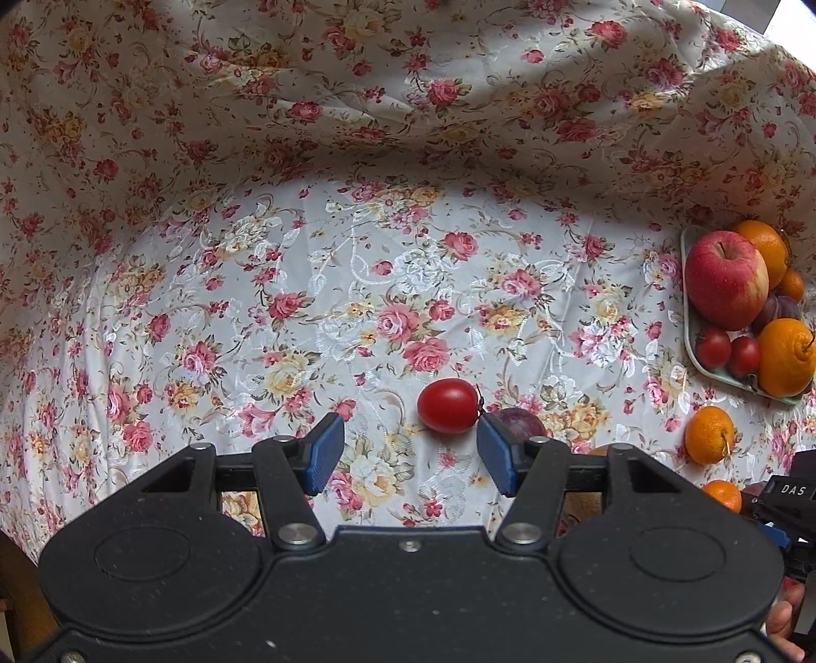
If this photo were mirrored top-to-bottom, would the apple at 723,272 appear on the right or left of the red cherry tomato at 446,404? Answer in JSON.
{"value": "right"}
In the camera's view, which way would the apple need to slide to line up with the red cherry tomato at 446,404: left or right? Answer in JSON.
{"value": "left"}
